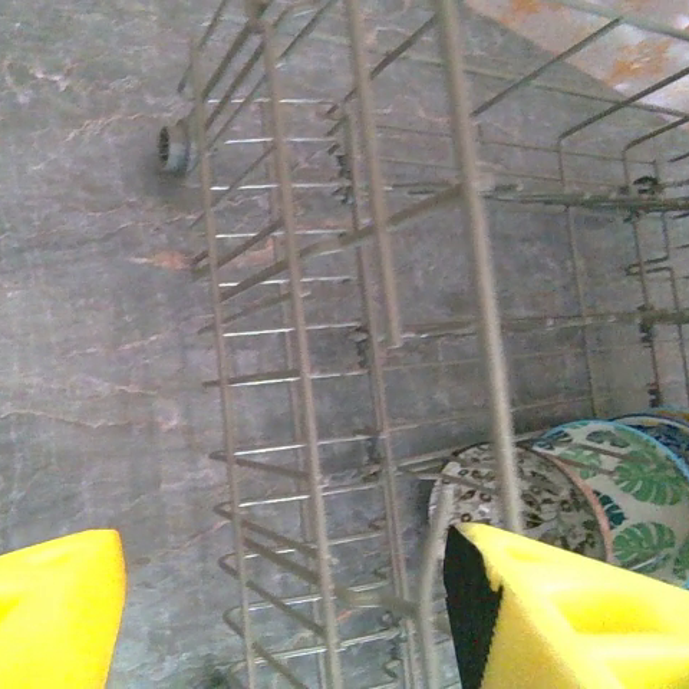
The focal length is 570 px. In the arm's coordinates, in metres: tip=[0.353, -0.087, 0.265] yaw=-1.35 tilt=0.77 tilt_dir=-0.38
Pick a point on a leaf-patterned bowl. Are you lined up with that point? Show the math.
Leaf-patterned bowl: at (653, 501)
Going straight down, the gripper lands at: (72, 474)
Gap right in the picture ≈ 0.386 m
Gap up in the picture ≈ -0.028 m
Picture right, in the arm's axes = (cos(yaw), sin(yaw)) = (cos(-1.35), sin(-1.35)) = (0.219, -0.976)
Picture up, in the arm's axes = (-sin(yaw), cos(yaw)) = (0.976, 0.219)
Move = gap right × picture right + gap up × picture up = 0.386 × (0.219, -0.976) + (-0.028) × (0.976, 0.219) = (0.057, -0.383) m
Target = tip + move = (0.353, -0.087) + (0.057, -0.383) = (0.410, -0.470) m
Length of the move = √(0.057² + (-0.383)²) = 0.387 m
Lined up (within 0.02 m)? 0.387 ≥ 0.02, so no
